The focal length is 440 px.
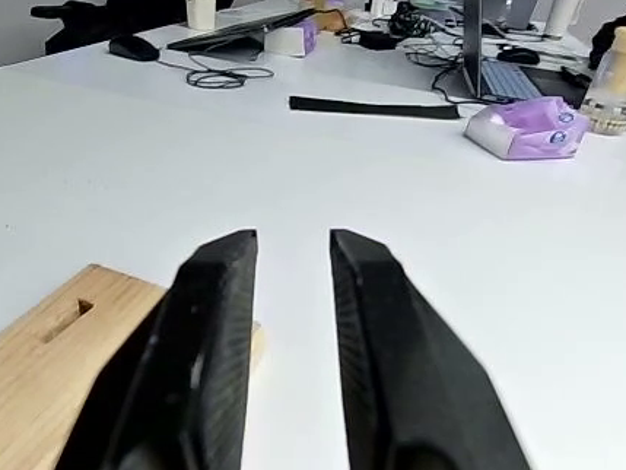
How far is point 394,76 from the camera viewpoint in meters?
0.89

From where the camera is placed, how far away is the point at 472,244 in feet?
1.36

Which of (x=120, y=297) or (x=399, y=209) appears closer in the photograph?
(x=120, y=297)

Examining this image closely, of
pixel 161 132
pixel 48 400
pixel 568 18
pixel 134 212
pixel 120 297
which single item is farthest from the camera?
pixel 568 18

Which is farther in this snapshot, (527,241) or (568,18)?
(568,18)

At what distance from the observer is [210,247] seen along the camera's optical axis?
0.290ft

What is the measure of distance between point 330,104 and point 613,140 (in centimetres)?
44.1

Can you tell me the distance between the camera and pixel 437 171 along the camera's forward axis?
1.766 ft

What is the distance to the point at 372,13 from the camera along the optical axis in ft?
4.42

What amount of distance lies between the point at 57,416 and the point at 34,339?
0.06m

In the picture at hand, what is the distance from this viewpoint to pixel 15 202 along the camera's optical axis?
40.1 centimetres

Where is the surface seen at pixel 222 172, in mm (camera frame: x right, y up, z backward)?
(-100, 69, -485)

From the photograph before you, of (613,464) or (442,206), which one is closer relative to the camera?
(613,464)

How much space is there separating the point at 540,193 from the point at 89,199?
0.48 metres

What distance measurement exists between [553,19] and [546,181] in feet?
3.69

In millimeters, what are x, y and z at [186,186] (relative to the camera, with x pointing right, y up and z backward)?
(-131, 51, -454)

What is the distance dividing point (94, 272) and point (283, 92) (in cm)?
51.7

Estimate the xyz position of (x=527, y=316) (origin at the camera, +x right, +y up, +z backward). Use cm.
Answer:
(16.3, -6.1, -34.2)

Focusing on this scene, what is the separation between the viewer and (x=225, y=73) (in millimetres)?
786

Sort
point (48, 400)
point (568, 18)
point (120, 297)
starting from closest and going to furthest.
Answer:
point (48, 400)
point (120, 297)
point (568, 18)

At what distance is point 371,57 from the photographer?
1004 mm

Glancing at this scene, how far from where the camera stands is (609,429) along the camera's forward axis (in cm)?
26.8

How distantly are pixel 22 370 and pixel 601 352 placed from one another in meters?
0.36
